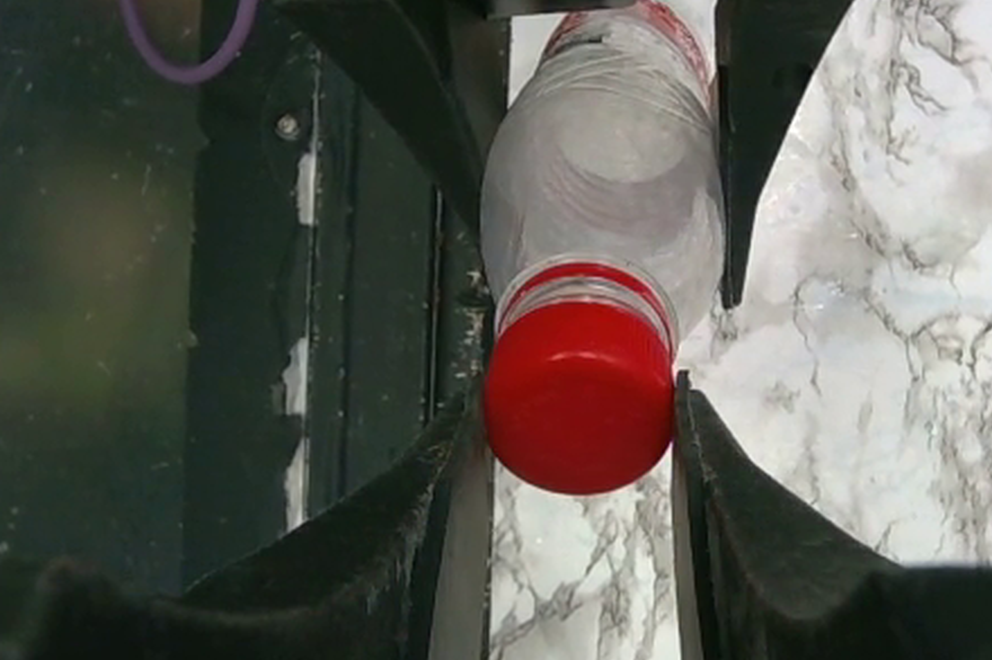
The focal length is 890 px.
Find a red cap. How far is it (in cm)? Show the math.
Location: (578, 381)
Opposite edges: (579, 300), (579, 494)
Span in the image = 494 - 300 = 194 px
Actual span ~ 3.1 cm
Distance from the camera = focal length * actual span / span in the image = 890 * 3.1 / 194 = 14.2 cm
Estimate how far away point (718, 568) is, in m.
0.076
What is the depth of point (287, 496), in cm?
44.7
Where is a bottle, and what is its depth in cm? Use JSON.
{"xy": [603, 230], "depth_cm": 17.0}
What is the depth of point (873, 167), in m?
0.440
